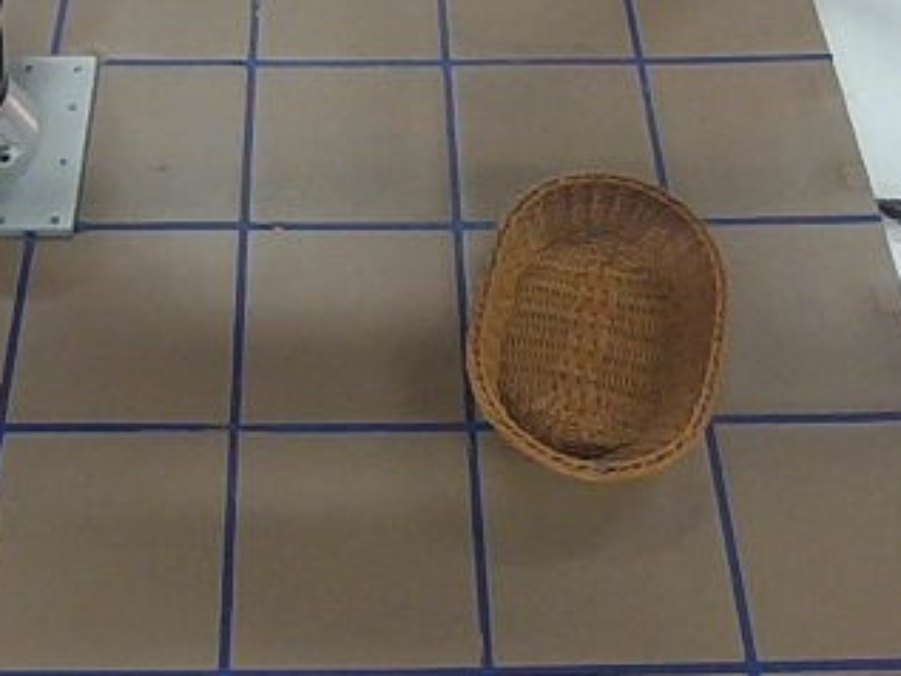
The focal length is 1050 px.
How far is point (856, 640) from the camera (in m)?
0.955
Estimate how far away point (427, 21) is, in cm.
133.9
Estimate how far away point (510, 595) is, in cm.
98.1
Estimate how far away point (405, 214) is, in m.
1.190
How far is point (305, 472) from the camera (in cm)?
103.9
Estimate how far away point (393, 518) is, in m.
1.019
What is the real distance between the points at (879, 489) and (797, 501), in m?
0.084
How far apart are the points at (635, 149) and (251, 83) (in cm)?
46.7
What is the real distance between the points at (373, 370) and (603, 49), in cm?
52.6
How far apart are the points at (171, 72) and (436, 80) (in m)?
0.326
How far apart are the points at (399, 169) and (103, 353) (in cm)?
39.6
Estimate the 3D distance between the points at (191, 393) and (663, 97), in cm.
66.4
